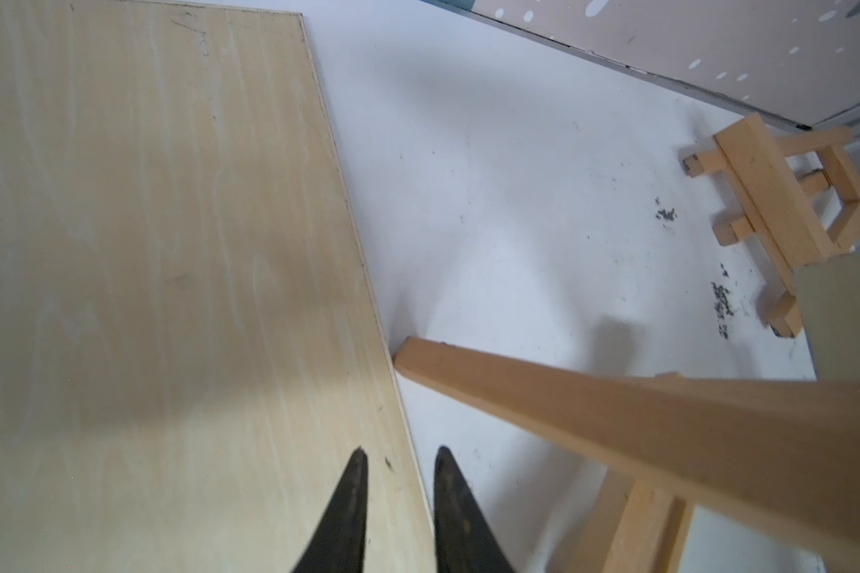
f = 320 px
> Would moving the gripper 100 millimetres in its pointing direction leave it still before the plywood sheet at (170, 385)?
No.
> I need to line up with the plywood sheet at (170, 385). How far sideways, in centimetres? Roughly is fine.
Left 10 centimetres.
